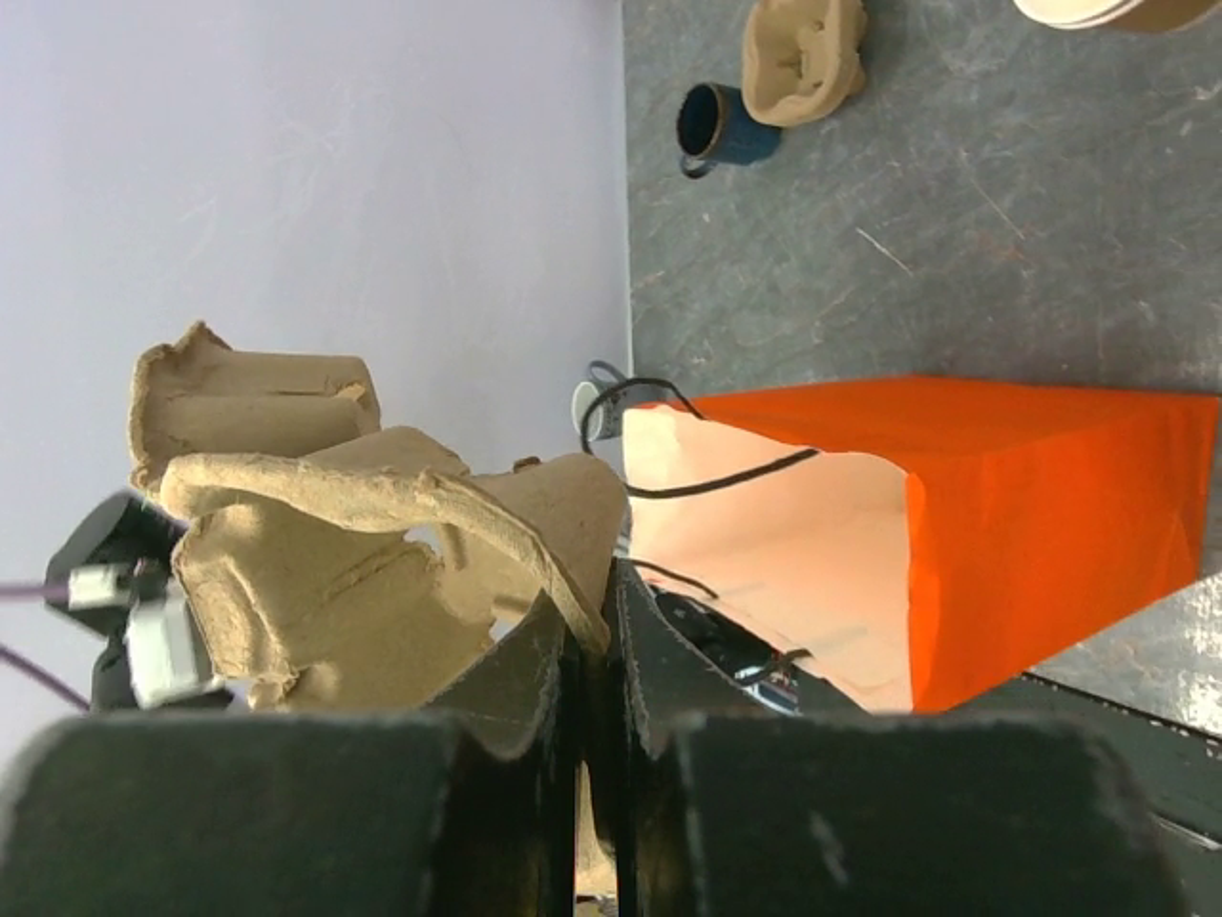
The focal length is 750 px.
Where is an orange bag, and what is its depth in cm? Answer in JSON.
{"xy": [974, 526], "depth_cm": 30.8}
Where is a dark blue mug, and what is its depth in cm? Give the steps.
Location: (715, 128)
Edge pixels: (712, 82), (735, 163)
Apparent size = sqrt((735 - 712)^2 + (163 - 82)^2) = 84 px
Real size ≈ 7.1 cm
Distance from the camera = focal length * real size / apparent size = 750 * 7.1 / 84 = 63.4 cm
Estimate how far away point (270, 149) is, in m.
0.76
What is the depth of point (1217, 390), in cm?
42.2
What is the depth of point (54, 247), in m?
0.68
